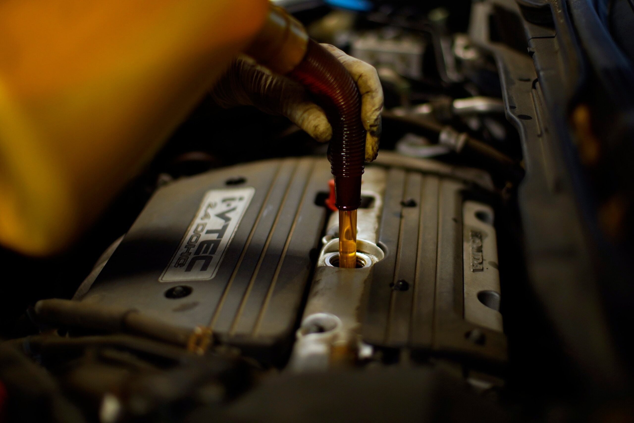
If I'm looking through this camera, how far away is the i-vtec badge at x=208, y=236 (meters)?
0.65 meters
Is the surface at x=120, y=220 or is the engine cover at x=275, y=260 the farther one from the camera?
The surface at x=120, y=220
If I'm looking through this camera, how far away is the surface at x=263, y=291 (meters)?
0.57 meters
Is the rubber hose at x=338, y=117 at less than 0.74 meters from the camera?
Yes
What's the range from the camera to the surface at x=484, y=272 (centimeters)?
62 centimeters
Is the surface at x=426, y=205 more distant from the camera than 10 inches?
Yes
